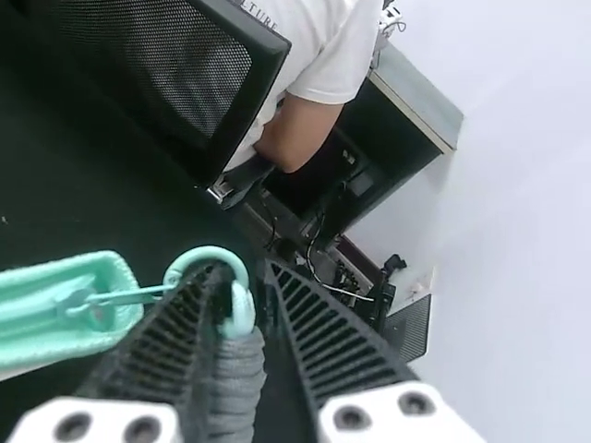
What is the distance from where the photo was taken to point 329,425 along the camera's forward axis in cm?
7.4

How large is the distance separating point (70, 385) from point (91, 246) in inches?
4.78

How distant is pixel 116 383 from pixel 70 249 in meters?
0.313

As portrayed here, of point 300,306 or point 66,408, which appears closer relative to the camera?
point 66,408

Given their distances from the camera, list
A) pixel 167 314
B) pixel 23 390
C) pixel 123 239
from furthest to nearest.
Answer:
pixel 123 239
pixel 23 390
pixel 167 314

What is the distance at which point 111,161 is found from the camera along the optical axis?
0.447 meters

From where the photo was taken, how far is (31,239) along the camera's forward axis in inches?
13.44

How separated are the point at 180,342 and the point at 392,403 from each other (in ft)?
0.155

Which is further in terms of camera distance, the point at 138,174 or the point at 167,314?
the point at 138,174

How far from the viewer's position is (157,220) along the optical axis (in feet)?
1.409

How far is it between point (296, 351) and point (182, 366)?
2.5 centimetres

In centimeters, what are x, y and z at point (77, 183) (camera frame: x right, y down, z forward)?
(-20.4, -3.1, 40.3)

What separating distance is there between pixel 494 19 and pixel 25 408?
1910 mm

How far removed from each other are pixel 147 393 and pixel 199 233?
0.379 m

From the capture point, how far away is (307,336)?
0.316 ft

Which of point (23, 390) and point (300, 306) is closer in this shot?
point (300, 306)

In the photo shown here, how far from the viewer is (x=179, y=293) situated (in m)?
0.111

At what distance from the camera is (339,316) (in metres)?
0.102

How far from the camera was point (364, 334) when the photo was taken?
95 millimetres

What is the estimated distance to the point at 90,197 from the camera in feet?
1.313

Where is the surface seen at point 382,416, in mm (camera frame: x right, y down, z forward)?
(16, 36, 75)

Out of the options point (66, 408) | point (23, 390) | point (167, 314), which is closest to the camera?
point (66, 408)

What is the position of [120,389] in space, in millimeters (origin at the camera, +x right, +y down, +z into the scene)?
(-33, 33, 81)
